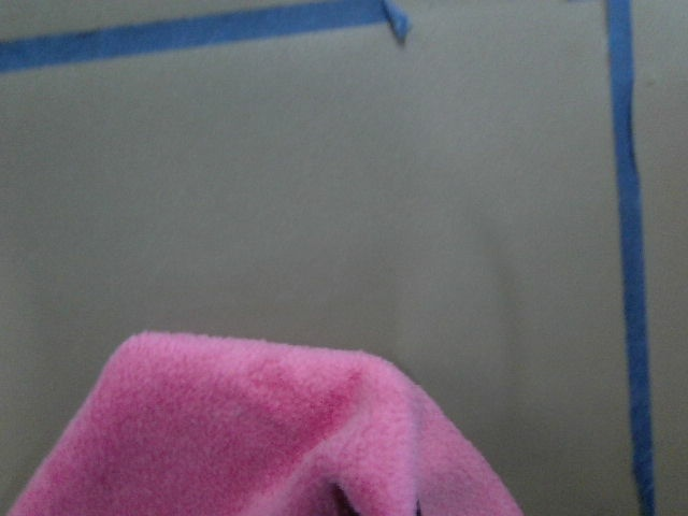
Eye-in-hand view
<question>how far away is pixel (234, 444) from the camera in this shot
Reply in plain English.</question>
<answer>Somewhere near 171 millimetres.</answer>
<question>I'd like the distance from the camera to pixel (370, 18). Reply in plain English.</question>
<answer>Approximately 176 millimetres.</answer>
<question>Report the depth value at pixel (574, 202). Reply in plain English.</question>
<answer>192 millimetres.</answer>
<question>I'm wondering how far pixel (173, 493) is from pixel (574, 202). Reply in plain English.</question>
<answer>Around 182 millimetres.</answer>
